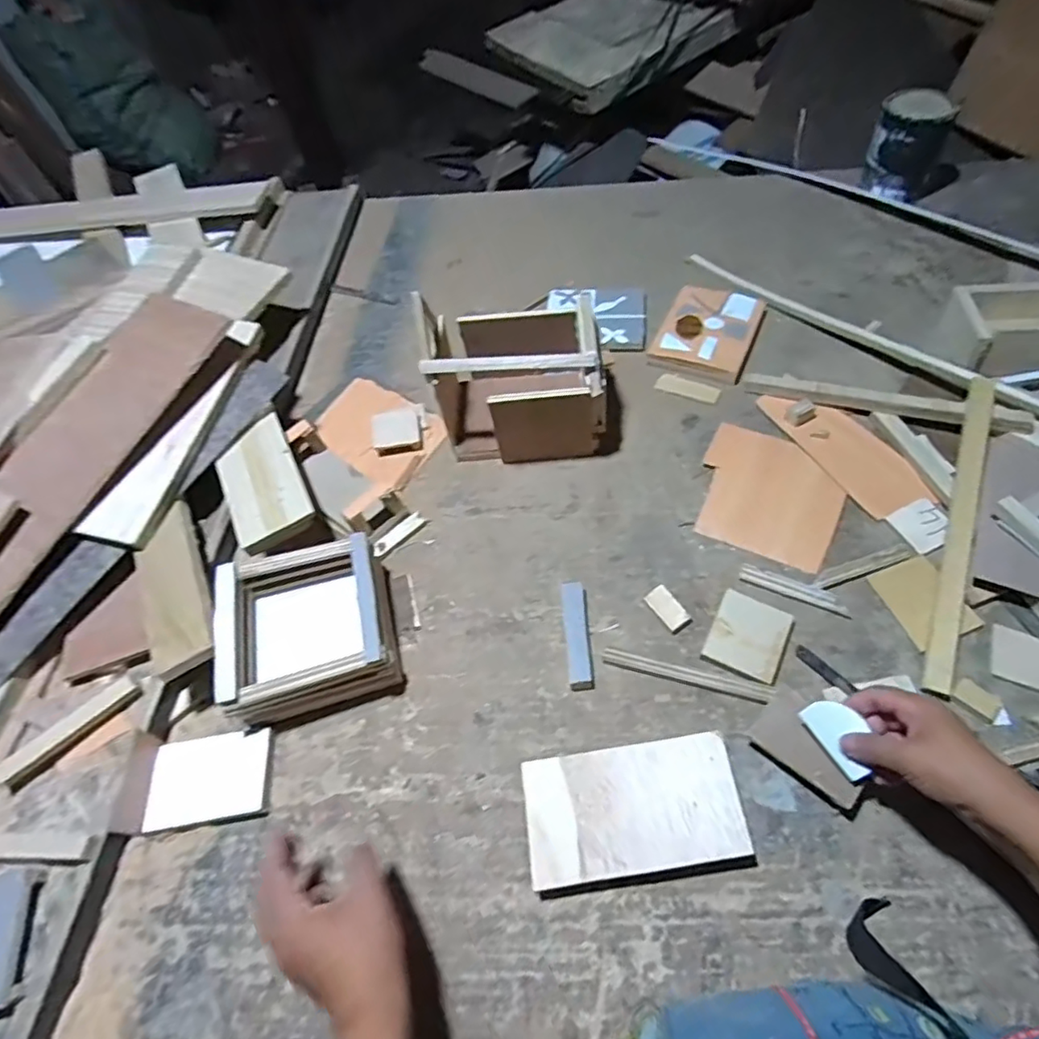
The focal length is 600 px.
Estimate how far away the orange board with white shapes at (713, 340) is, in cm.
83.7
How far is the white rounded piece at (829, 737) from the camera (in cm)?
48.8
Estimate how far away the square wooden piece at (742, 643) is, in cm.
58.8
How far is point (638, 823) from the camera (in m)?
0.489
